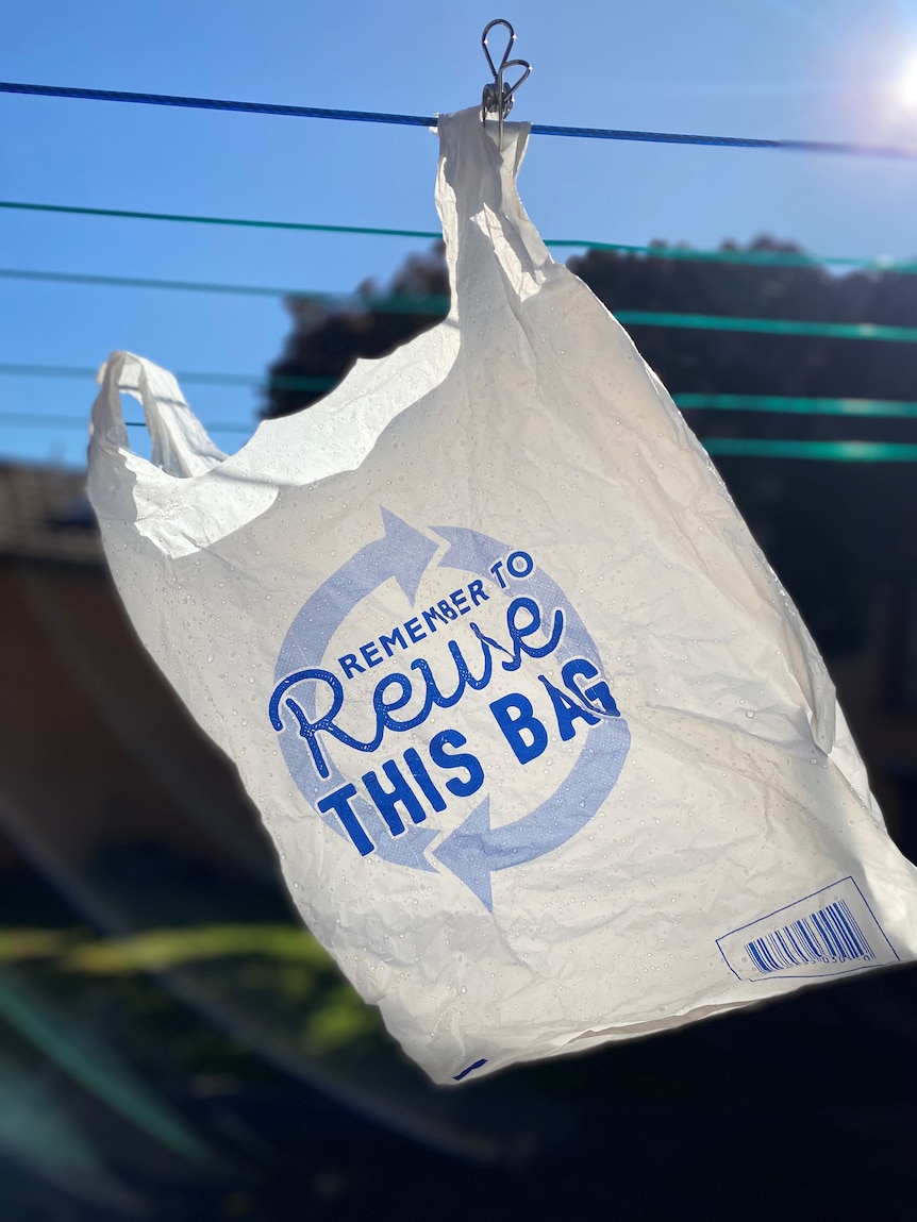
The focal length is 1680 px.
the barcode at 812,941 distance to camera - 739 mm
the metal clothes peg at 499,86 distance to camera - 743 mm
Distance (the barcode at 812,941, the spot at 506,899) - 136 mm
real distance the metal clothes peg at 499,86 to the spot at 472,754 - 298 mm
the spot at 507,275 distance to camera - 738 mm
